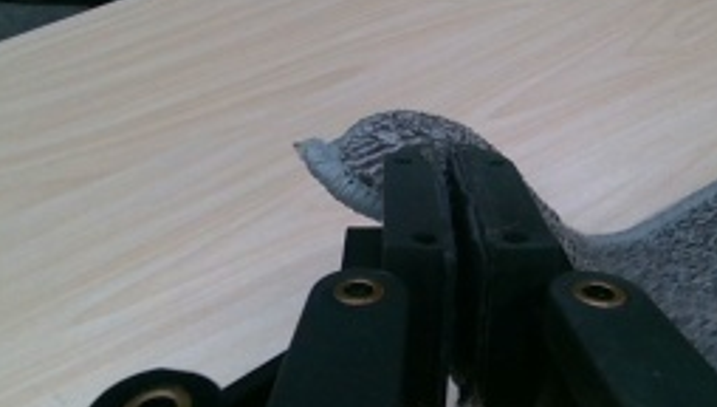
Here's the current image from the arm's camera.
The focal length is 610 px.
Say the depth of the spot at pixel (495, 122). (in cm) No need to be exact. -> 25 cm
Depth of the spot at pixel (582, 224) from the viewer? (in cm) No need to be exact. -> 22 cm
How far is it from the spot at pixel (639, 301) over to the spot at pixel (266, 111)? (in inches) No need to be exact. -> 9 in
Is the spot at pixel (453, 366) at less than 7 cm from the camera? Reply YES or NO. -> NO
